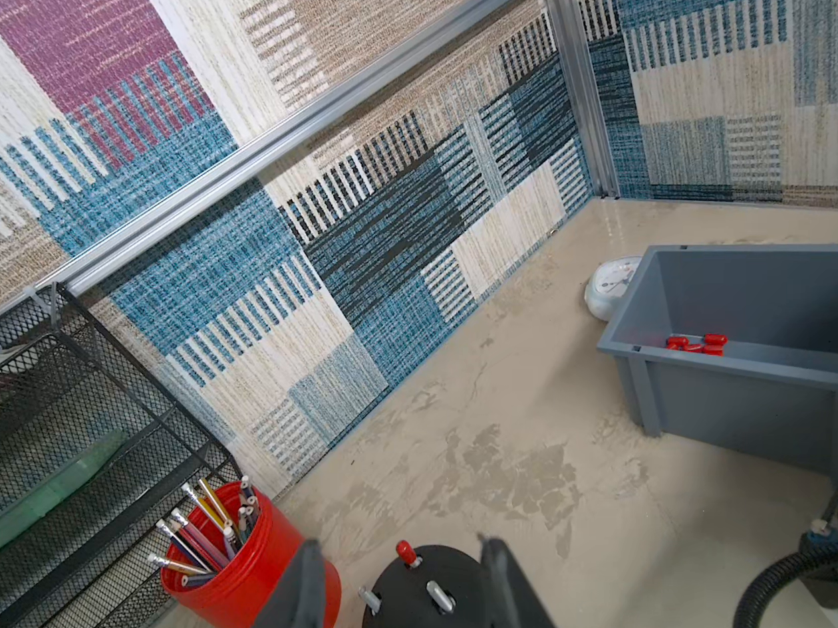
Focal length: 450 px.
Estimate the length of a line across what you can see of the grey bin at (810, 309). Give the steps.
Real size ≈ 18.0 cm
Edge pixels: (803, 245), (804, 467)
Size in pixels = √((804 - 803)² + (467 - 245)²) = 222 px
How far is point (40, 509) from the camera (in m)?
0.370
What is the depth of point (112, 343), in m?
0.481
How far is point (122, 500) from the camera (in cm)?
54.5
